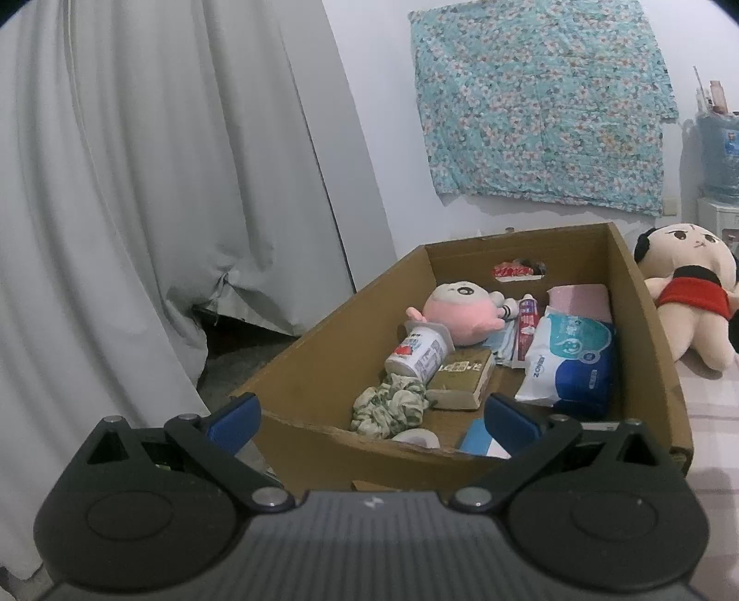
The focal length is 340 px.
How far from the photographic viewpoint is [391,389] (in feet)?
1.086

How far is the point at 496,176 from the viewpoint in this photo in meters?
1.515

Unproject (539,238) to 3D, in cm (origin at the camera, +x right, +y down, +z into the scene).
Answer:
(22.5, -9.0, 41.6)

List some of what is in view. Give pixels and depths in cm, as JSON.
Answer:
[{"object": "wipes pack", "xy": [571, 361], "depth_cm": 25.9}]

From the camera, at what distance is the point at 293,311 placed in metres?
1.507

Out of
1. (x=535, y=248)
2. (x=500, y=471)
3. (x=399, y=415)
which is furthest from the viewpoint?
(x=535, y=248)

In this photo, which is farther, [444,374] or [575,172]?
[575,172]

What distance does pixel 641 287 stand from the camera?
19.2cm

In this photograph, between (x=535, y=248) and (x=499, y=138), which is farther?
(x=499, y=138)

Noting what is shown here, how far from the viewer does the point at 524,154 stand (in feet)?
4.563

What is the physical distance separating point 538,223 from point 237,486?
5.711ft

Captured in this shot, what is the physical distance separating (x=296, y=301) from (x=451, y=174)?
994mm

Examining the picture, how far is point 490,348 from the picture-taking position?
1.234 ft

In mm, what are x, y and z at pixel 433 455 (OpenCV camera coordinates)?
(28, 66, 141)

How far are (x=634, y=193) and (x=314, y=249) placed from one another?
152.8 centimetres

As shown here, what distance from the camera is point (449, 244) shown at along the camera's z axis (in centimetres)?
49.8

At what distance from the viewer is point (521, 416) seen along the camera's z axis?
4.05 inches

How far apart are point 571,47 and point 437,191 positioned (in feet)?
3.465
